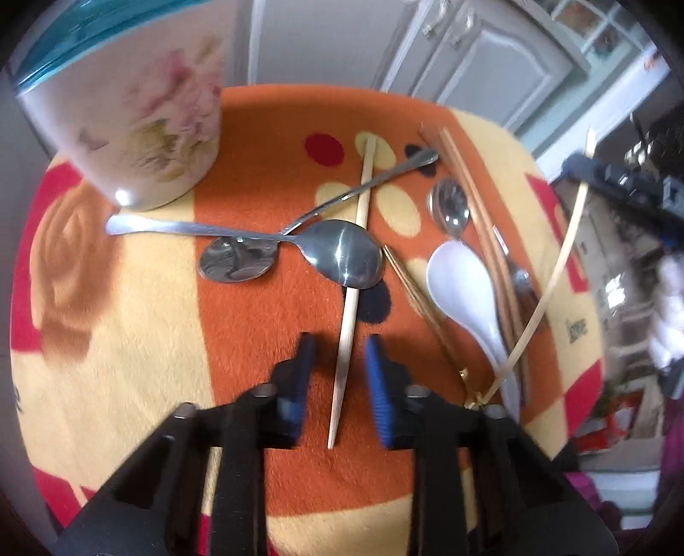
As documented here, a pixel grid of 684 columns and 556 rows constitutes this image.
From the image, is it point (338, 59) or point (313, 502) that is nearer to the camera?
point (313, 502)

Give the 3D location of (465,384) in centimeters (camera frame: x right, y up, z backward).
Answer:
(7.7, -6.3, -13.8)

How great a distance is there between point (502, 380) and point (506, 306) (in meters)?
0.052

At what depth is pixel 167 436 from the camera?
52mm

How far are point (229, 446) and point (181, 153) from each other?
0.130 m

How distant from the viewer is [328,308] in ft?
0.446

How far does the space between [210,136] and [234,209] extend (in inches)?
1.87

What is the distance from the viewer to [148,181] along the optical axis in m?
0.104

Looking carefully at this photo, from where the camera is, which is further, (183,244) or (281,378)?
(183,244)

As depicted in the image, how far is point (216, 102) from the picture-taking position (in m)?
0.106

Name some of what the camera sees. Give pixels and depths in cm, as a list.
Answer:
- smooth white spoon (464, 287): 15.4 cm
- flowered holder (141, 128): 7.3 cm
- fleecy cloth (141, 300): 11.2 cm

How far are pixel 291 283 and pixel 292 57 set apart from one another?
1.552 ft

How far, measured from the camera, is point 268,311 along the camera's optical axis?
5.04 inches

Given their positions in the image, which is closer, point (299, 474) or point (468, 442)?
point (468, 442)

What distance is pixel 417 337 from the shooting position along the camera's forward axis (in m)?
0.142

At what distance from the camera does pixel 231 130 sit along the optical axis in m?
0.160

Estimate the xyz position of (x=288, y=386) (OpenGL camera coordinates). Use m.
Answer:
(-0.016, -0.035, -0.081)

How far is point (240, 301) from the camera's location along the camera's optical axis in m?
0.126
